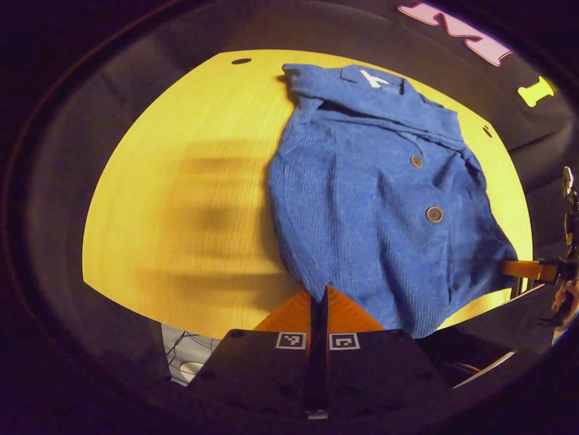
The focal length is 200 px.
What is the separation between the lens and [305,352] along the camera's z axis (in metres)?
0.064

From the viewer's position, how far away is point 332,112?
22.1 centimetres

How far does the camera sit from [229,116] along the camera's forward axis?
249mm

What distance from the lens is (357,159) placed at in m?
0.210

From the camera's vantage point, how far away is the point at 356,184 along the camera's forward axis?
20.3 centimetres

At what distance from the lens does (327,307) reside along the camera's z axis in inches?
4.10

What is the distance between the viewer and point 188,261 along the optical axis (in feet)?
0.682

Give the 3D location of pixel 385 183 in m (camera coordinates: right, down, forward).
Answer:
(0.110, -0.046, 0.202)

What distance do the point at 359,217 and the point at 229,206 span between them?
0.485 ft

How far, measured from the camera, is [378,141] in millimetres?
219

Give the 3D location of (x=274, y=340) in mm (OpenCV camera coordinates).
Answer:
(-10, 64, 73)

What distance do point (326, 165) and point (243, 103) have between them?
0.189 metres

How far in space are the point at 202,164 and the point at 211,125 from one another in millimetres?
78

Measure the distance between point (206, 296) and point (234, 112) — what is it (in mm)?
293

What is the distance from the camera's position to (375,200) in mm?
204

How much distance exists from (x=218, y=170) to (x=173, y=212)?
0.086m

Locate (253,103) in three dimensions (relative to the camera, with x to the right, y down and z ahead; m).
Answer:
(-0.064, -0.204, 0.253)

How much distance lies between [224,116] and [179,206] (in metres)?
0.165
